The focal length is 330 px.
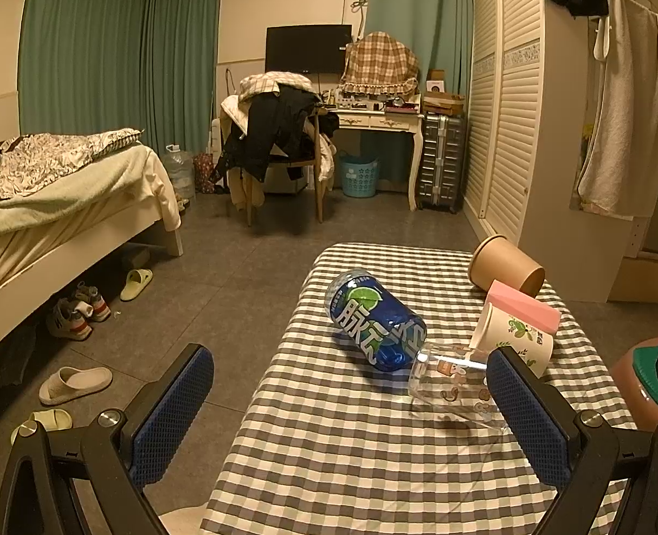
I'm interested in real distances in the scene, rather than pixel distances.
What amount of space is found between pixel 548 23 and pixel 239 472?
146.7cm

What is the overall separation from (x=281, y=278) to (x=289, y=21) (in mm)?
2235

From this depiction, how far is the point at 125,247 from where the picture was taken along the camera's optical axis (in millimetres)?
1585

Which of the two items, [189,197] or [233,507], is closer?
[233,507]

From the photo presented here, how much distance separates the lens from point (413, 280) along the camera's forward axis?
1.595 ft

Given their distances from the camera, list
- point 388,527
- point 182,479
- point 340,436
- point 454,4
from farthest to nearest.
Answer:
point 454,4 → point 182,479 → point 340,436 → point 388,527

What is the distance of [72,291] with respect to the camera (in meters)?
1.072

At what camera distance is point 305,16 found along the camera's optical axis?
2.190 m

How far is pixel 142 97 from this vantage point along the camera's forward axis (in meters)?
2.766

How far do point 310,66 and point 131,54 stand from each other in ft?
6.265

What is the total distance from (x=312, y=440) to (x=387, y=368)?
10.2 centimetres

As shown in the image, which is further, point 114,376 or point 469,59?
point 469,59

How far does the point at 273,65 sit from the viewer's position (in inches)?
94.31

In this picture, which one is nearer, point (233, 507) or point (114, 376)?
point (233, 507)

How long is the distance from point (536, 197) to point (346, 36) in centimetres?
201.5

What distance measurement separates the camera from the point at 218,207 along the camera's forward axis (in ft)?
7.742

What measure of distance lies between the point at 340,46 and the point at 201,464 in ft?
8.993

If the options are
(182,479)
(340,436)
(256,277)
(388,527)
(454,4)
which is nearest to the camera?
(388,527)

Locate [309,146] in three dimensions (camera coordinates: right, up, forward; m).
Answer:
(-0.120, 0.697, 1.834)

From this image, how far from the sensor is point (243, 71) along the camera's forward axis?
99.57 inches

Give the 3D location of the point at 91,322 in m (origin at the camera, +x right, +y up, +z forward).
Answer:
(-0.970, -0.235, 1.099)

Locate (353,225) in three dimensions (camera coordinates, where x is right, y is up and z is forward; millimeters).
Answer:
(149, 259, 2068)

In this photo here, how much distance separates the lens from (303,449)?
241mm
